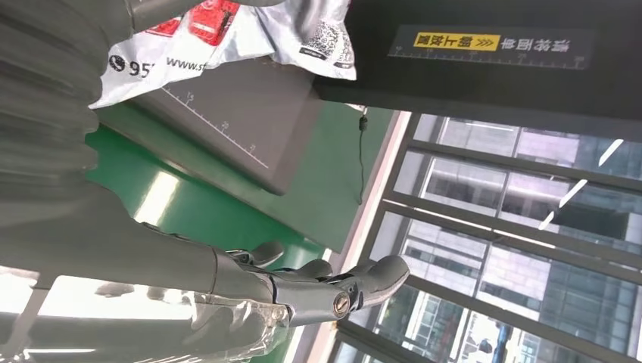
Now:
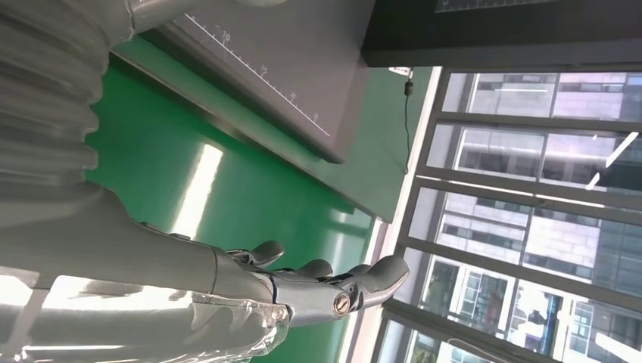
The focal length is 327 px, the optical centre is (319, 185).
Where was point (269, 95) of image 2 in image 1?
[196, 126]
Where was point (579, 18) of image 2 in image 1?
[514, 84]
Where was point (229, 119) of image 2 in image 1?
[151, 146]
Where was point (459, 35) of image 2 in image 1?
[405, 83]
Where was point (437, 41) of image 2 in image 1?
[385, 85]
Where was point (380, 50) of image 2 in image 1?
[330, 86]
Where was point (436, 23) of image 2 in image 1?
[385, 67]
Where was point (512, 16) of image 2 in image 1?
[455, 71]
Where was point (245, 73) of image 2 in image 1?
[166, 103]
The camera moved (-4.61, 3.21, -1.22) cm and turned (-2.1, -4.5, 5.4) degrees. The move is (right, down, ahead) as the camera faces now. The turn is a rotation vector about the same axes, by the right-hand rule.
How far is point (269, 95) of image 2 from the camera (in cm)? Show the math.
Same point in image 1: (196, 126)
Lens distortion: small
Without the rotation = (196, 126) rotated by (2.1, 4.5, -5.4) degrees = (218, 126)
Parallax in x = 218 - 269 = -51 px
Pixels from centre = 218 - 319 = -101 px
Depth = (focal length × move right - pixels from centre × move ahead) / parallax = (327 × (-4.61) - (-101) × (-1.22)) / (-51) = (-1507.47 - 123.22) / (-51) = -1630.69 / (-51) = 32.0 cm
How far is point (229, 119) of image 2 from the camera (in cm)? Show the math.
Same point in image 1: (151, 146)
Lens distortion: small
Without the rotation = (151, 146) rotated by (2.1, 4.5, -5.4) degrees = (178, 150)
Parallax in x = 178 - 229 = -51 px
Pixels from centre = 178 - 319 = -141 px
Depth = (focal length × move right - pixels from centre × move ahead) / parallax = (327 × (-4.61) - (-141) × (-1.22)) / (-51) = (-1507.47 - 172.02) / (-51) = -1679.49 / (-51) = 32.9 cm
